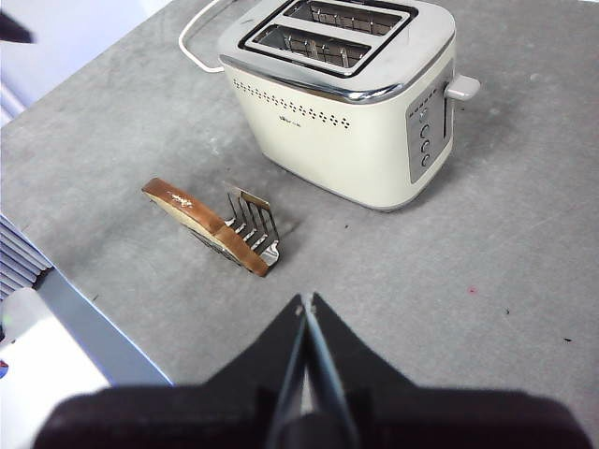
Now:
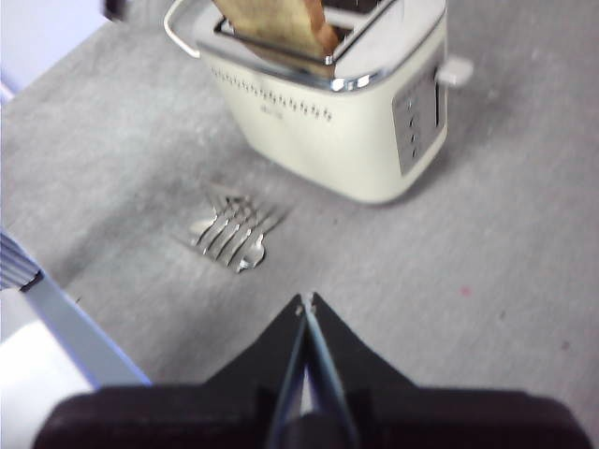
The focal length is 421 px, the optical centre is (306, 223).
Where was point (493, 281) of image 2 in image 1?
[498, 281]
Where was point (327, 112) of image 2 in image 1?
[344, 121]
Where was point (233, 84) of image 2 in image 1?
[254, 95]
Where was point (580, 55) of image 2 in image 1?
[575, 77]
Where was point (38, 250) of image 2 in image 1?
[54, 251]
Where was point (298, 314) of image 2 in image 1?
on the gripper
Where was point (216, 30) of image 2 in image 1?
[240, 44]
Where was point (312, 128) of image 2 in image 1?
[328, 136]
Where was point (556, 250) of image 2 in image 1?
[556, 253]
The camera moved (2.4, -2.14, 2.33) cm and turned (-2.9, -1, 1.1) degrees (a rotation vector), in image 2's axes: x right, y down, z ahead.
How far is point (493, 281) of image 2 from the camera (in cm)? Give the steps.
In image 1: (498, 281)
Lens distortion: small
With the camera's turn undone = (498, 281) rotated by (2.9, 1, -1.1) degrees = (507, 256)
Disparity in y = 256 - 281 = -25 px
Pixels from centre = 256 - 223 = 33 px
Depth = (focal length * move down - pixels from centre * move ahead) / disparity = (421 * (-2.14) - 33 * 2.33) / (-25) = (-900.94 - 76.89) / (-25) = -977.83 / (-25) = 39.1 cm
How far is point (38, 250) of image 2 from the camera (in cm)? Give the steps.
In image 1: (54, 251)
Lens distortion: small
With the camera's turn undone = (54, 251) rotated by (2.9, 1, -1.1) degrees = (65, 234)
Disparity in x = 65 - 38 = 27 px
Pixels from centre = 65 - 306 = -241 px
Depth = (focal length * move right - pixels from centre * move ahead) / disparity = (421 * 2.4 - (-241) * 2.33) / 27 = (1010.4 - (-561.53)) / 27 = 1571.93 / 27 = 58.2 cm
